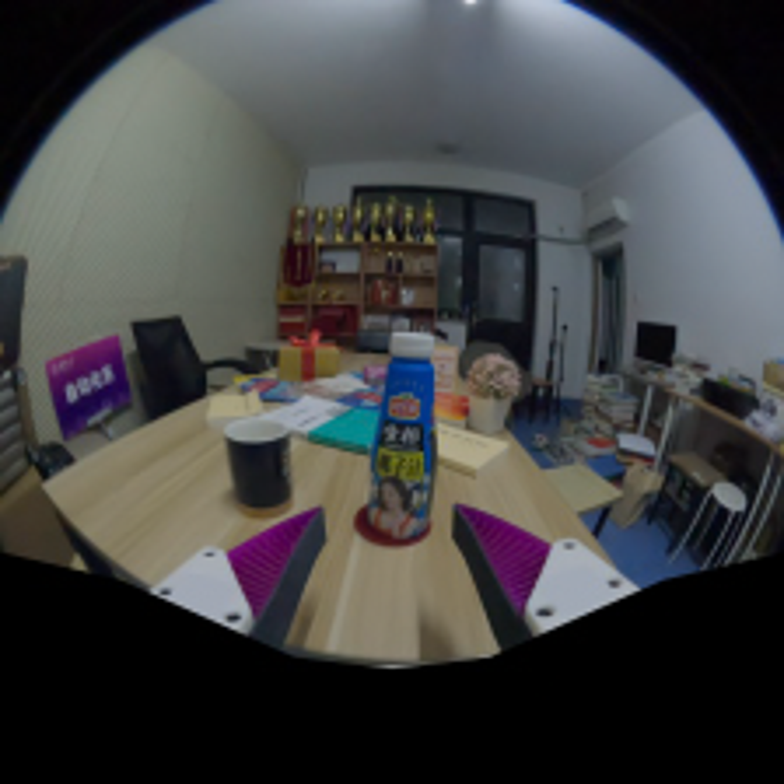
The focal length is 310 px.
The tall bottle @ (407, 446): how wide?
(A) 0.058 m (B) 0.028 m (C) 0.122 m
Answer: A
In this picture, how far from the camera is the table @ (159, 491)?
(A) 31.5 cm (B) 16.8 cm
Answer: A
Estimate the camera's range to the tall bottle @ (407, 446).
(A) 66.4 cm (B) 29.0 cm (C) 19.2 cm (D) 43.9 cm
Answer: B
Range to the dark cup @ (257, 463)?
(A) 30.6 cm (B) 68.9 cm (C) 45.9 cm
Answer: A
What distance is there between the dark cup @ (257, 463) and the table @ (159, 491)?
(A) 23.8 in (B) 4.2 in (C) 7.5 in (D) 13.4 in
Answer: C
